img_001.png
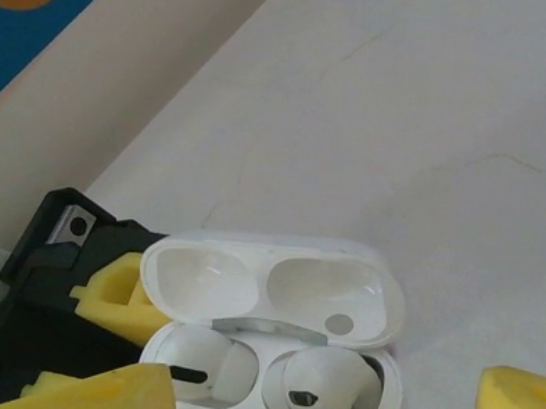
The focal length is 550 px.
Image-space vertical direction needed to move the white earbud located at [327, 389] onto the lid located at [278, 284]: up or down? up
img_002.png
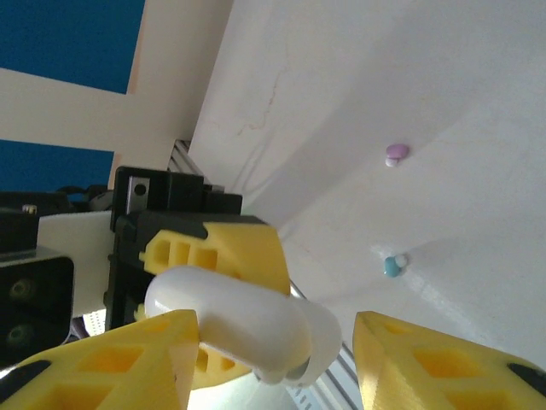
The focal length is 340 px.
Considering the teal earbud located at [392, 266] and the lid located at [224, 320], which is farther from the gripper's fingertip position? teal earbud
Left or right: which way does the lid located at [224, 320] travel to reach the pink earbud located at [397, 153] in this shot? right
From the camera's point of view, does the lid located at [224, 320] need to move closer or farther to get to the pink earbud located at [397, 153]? farther
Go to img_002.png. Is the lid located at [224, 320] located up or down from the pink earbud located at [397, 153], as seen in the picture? down
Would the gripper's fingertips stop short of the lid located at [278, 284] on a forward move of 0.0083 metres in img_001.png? yes
